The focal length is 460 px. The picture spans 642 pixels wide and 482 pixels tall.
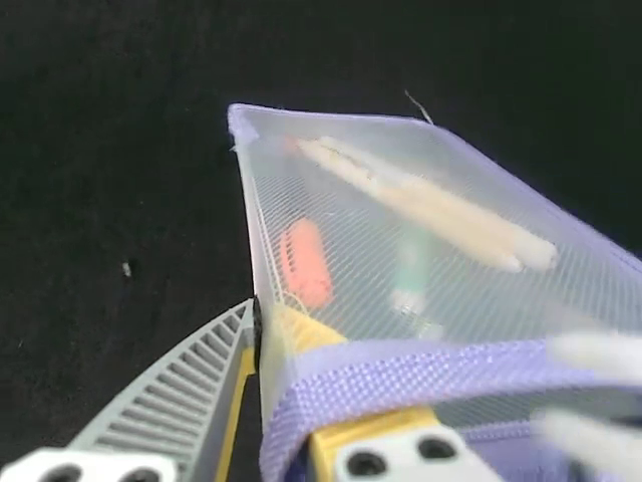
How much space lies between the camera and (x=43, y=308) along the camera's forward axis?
260mm

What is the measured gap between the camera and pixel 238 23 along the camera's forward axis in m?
0.26

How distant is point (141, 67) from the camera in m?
0.26

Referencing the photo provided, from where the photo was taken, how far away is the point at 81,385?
265 millimetres

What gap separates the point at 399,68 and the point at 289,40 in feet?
0.22

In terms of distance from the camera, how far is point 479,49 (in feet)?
0.91

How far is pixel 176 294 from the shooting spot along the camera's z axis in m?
0.27

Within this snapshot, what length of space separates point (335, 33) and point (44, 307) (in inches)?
9.02

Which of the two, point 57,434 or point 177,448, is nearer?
point 177,448

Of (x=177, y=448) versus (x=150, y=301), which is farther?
(x=150, y=301)

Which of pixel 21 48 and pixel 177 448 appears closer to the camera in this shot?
pixel 177 448

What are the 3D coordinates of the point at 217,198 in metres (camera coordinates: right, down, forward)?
(-0.054, -0.022, 0.265)

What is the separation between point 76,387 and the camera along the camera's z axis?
0.26 meters

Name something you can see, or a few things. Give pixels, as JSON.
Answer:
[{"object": "pouch", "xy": [421, 251]}, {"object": "purple zip band", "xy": [421, 377]}]

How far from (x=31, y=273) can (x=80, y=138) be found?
3.19 inches

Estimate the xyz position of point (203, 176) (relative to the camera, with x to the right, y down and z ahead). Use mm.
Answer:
(-62, -34, 264)

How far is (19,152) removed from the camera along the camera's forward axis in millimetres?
254

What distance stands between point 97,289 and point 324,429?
0.718ft
